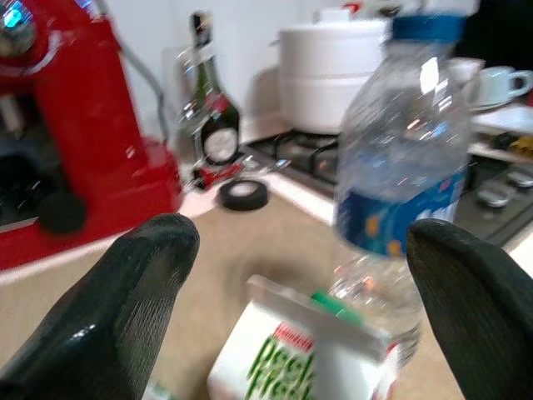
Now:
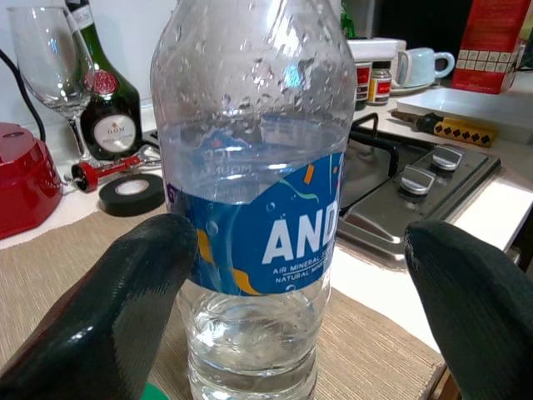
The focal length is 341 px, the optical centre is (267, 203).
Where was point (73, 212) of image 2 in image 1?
[196, 208]
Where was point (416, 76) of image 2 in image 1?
[491, 95]
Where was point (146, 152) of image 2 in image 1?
[245, 161]
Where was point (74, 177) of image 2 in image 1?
[193, 180]
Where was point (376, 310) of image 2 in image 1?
hidden
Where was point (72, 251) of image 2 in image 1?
[203, 236]
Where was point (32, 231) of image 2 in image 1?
hidden
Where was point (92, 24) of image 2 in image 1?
[212, 57]
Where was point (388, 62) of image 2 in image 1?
[464, 83]
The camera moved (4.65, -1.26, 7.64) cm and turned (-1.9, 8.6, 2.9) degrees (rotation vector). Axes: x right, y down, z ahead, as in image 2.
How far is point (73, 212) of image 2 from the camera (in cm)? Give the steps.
Match in image 1: (196, 208)
Lens distortion: small
With the camera's turn undone = (196, 208) rotated by (1.9, -8.6, -2.9) degrees = (141, 202)
Shift in x = 141 - 73 = 68 px
Pixels from centre = 141 - 267 = -126 px
Depth = (focal length × move right - pixels from centre × move ahead) / shift = (341 × 4.65 - (-126) × 7.64) / 68 = (1585.65 - (-962.64)) / 68 = 2548.29 / 68 = 37.5 cm
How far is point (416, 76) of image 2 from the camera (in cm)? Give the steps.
Match in image 1: (491, 95)
Lens distortion: small
With the camera's turn undone = (491, 95) rotated by (1.9, -8.6, -2.9) degrees = (420, 82)
Shift in y = 82 - 76 = 6 px, too small to triangulate
Depth ≈ 79.9 cm
